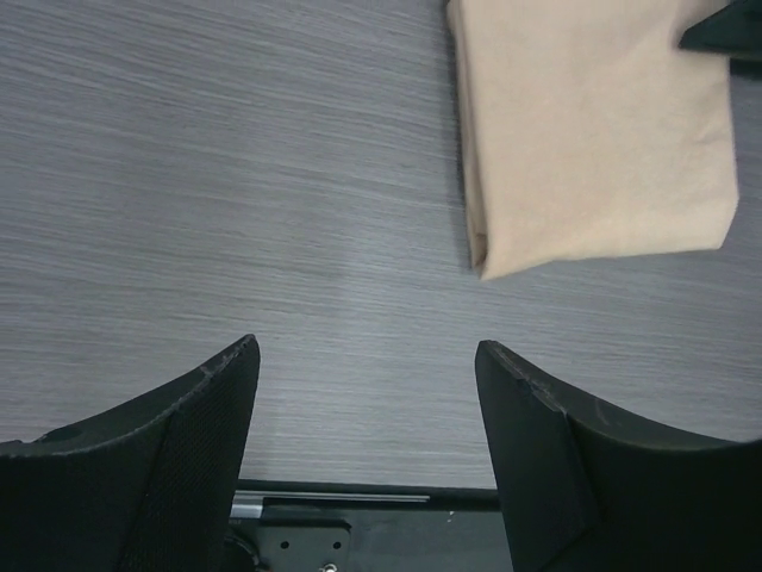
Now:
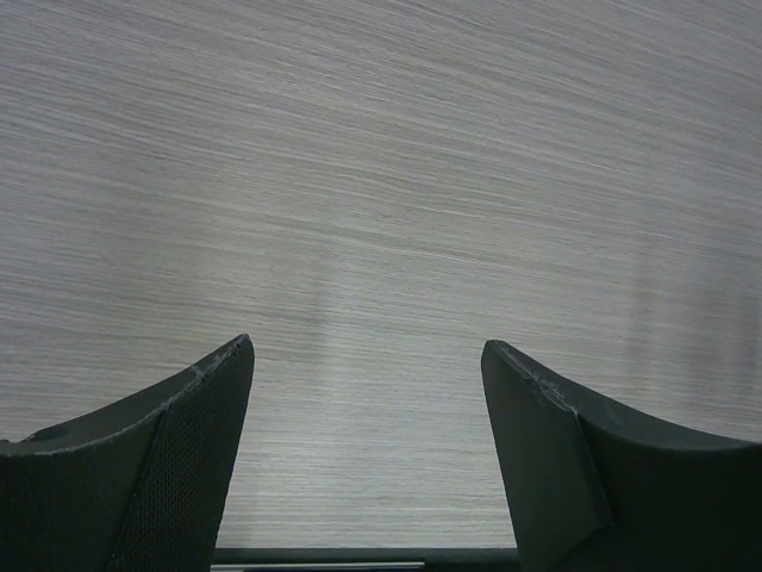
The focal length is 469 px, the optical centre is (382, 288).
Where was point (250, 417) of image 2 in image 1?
[266, 366]
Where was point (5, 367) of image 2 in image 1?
[36, 316]
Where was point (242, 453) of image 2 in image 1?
[259, 400]
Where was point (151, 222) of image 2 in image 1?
[163, 173]
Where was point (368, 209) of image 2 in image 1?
[386, 158]
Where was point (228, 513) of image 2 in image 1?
[247, 450]
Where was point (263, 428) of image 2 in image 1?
[279, 376]
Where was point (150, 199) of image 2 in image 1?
[160, 149]
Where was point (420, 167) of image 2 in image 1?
[444, 111]
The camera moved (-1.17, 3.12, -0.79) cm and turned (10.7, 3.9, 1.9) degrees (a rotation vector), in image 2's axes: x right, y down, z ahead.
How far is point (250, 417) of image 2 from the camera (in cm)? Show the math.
Match in image 1: (266, 366)
Lens distortion: small
With the camera's turn undone = (266, 366) rotated by (-10.7, -3.9, -1.9) degrees = (229, 467)
Shift in y = 467 - 417 = 50 px
Pixels from centre = 467 - 288 = 179 px
Depth = (focal length × move down - pixels from centre × move ahead) / shift = (469 × 3.12 - 179 × (-0.79)) / 50 = (1463.28 - (-141.41)) / 50 = 1604.69 / 50 = 32.1 cm
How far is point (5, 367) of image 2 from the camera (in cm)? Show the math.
Match in image 1: (36, 316)
Lens distortion: small
With the camera's turn undone = (36, 316) rotated by (-10.7, -3.9, -1.9) degrees = (-26, 423)
Shift in y = 423 - 367 = 56 px
Pixels from centre = 423 - 288 = 135 px
Depth = (focal length × move down - pixels from centre × move ahead) / shift = (469 × 3.12 - 135 × (-0.79)) / 56 = (1463.28 - (-106.65)) / 56 = 1569.93 / 56 = 28.0 cm
